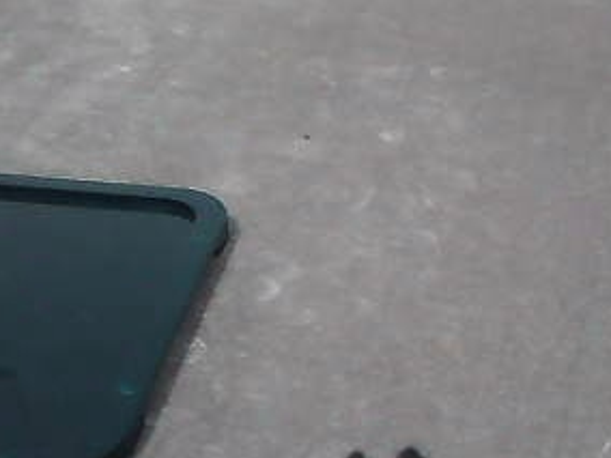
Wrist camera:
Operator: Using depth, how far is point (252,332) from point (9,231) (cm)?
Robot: The vector from point (252,332) to point (9,231) has a length of 11.1 centimetres.
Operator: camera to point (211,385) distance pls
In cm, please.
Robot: The z-distance from the camera to point (211,385) is 31.1 centimetres.
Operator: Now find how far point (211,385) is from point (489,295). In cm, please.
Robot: Between point (489,295) and point (211,385), the distance is 11.0 centimetres.
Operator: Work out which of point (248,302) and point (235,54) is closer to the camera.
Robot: In the comparison between point (248,302) and point (235,54), the closer to the camera is point (248,302).
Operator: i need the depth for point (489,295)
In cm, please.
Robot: From where the picture was taken, point (489,295) is about 35.5 centimetres away.
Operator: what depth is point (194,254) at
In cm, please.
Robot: The depth of point (194,254) is 36.5 centimetres.
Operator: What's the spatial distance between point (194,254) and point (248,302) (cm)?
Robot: Point (248,302) lies at a distance from point (194,254) of about 3.1 centimetres.
